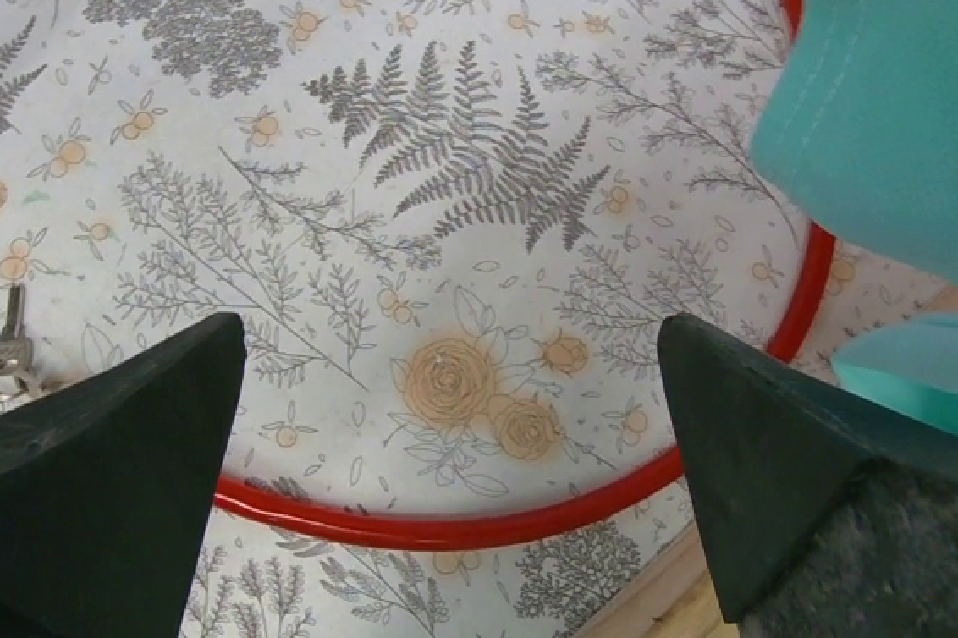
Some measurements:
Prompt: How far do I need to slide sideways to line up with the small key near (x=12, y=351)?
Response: 19.9 cm to the left

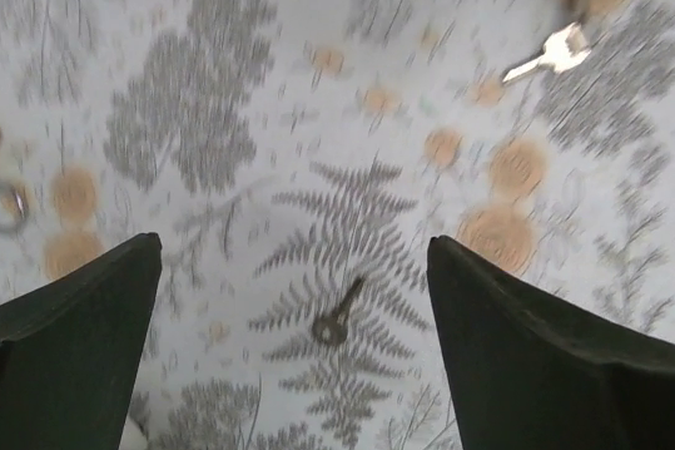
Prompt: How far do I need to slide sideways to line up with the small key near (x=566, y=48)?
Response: 13.9 cm to the right

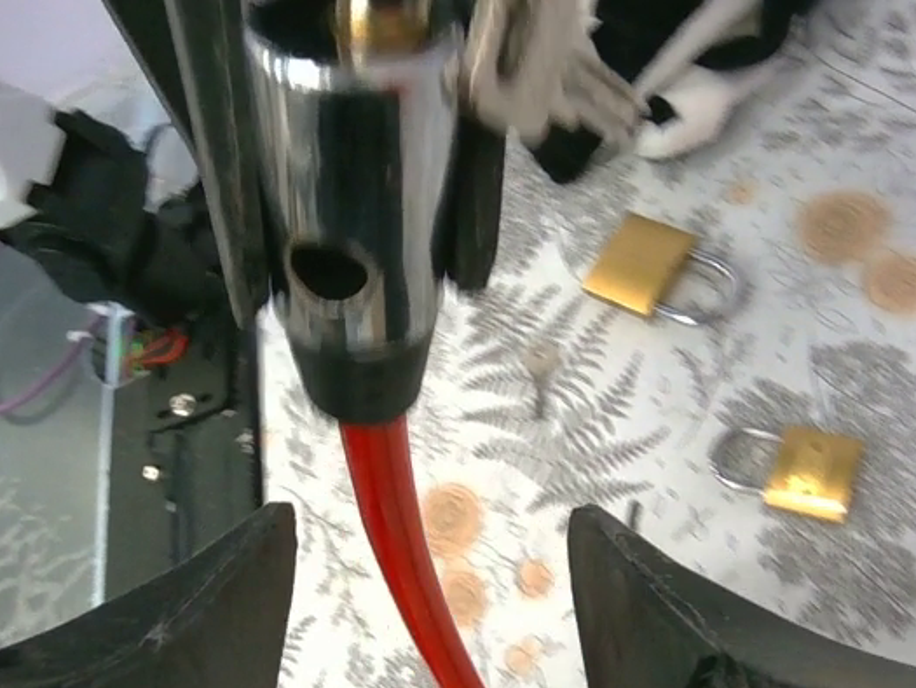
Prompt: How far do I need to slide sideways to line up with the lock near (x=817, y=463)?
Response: 16.0 cm to the right

